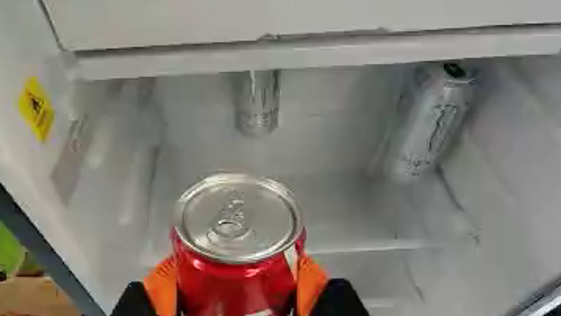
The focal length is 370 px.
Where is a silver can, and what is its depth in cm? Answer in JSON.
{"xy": [435, 102], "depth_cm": 39.2}
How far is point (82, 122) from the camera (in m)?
0.29
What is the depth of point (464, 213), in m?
0.45
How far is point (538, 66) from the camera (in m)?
0.32
